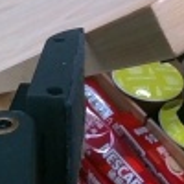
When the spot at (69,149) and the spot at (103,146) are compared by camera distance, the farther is the spot at (103,146).
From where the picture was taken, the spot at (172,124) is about 27.0 centimetres away.
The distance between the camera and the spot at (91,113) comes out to 26.8 centimetres.
